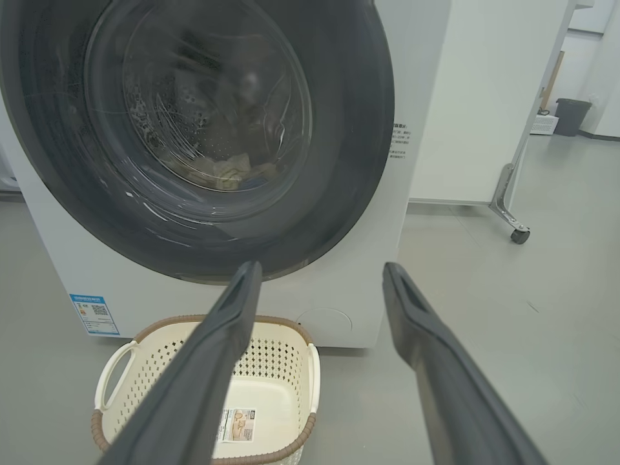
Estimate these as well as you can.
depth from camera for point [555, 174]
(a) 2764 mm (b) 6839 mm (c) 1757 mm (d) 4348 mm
c
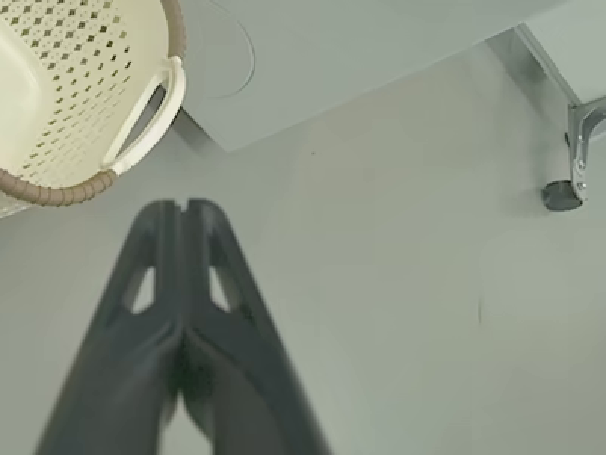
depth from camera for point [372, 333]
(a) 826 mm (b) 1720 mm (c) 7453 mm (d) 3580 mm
a
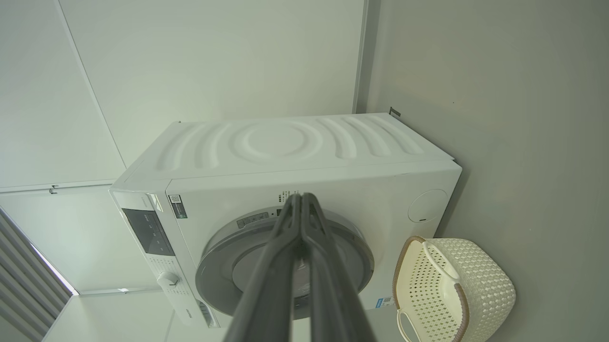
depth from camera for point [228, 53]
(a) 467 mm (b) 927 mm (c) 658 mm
b
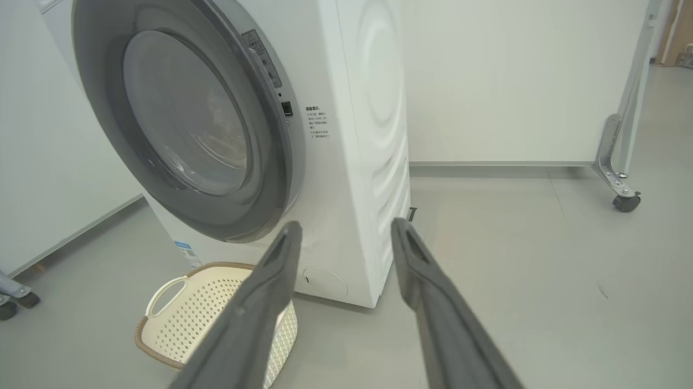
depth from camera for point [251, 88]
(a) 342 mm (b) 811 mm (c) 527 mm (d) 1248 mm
a
